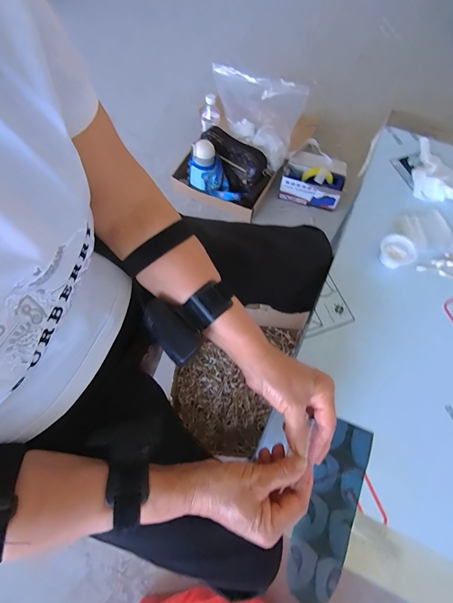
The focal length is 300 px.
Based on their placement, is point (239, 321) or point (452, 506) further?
point (452, 506)

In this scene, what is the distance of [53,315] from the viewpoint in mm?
213

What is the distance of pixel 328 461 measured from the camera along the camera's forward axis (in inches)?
14.78

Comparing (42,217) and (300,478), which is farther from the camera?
(300,478)

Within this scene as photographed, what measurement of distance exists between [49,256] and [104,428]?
0.194 metres

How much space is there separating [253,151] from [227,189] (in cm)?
15.2

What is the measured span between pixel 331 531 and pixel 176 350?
278 millimetres

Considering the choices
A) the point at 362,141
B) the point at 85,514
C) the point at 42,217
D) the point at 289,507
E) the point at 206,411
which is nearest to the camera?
the point at 42,217

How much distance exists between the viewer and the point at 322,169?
1.008 metres

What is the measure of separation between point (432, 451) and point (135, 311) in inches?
15.87

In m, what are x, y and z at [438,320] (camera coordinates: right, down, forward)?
(0.316, 0.028, 0.452)

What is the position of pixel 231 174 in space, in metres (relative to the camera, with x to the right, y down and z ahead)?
(0.017, -0.439, 1.045)

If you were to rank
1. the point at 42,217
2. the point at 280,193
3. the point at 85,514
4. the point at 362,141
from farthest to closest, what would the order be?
1. the point at 362,141
2. the point at 280,193
3. the point at 85,514
4. the point at 42,217

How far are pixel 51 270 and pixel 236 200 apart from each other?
901 mm

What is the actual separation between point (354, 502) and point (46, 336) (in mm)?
380

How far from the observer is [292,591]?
32.6cm

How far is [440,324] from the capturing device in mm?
449

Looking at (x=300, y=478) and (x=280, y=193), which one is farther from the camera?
(x=280, y=193)

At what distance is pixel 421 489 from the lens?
14.31 inches

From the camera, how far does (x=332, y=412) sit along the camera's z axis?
1.029ft

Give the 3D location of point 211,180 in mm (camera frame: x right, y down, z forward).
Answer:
(-50, -398, 998)

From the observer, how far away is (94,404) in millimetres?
310

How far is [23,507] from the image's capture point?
0.765ft
